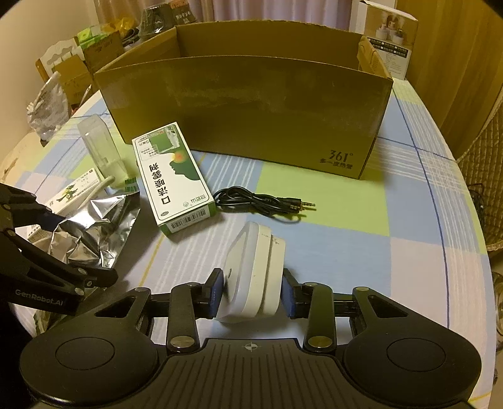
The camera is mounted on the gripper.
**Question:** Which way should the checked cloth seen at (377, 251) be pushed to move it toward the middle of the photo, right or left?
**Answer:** left

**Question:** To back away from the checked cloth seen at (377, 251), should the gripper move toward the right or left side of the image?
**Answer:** left

